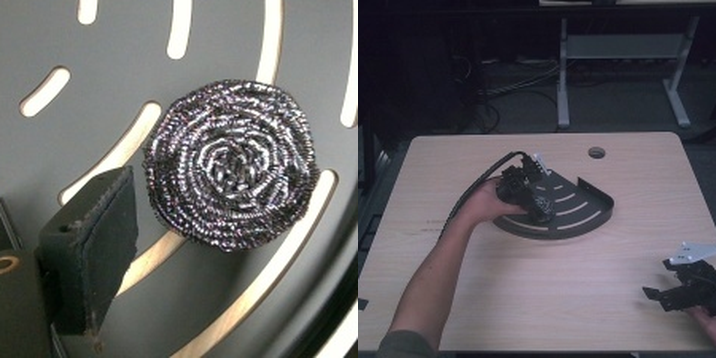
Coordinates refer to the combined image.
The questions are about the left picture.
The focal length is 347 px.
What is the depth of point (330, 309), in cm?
14.6
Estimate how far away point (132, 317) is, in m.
0.140
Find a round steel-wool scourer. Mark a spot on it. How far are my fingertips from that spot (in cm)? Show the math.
Where the fingertips would meet: pixel (250, 190), depth ≈ 11.4 cm
Round steel-wool scourer: pixel (231, 164), depth ≈ 10.6 cm
Forward = object depth − fingertip depth = 10.6 − 11.4 = -0.8 cm
Right of the fingertips ≈ -0.6 cm
Down from the fingertips ≈ -0.8 cm
Distance = √(forward² + right² + down²) = √((-0.8)² + (-0.6)² + (-0.8)²) = 1.3 cm
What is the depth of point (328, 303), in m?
0.146
